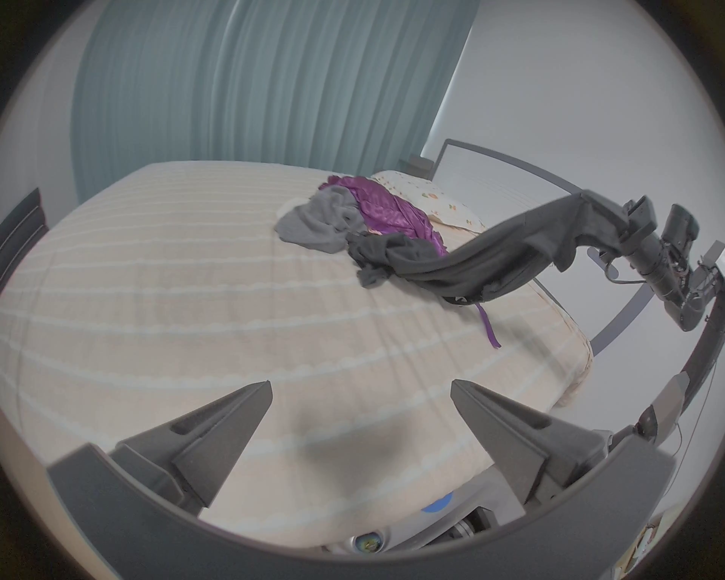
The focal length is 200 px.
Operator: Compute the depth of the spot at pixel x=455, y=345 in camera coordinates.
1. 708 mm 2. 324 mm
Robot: 2. 324 mm
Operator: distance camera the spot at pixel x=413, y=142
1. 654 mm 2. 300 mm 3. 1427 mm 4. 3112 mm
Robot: 3. 1427 mm
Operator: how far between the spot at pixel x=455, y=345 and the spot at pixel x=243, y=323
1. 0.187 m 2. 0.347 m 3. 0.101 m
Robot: 2. 0.347 m
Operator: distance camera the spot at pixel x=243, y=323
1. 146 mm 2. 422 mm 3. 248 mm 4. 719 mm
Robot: 3. 248 mm
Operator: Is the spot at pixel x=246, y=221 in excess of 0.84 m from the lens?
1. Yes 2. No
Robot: 2. No
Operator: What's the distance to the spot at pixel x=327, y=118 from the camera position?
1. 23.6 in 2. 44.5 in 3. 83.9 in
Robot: 2. 44.5 in
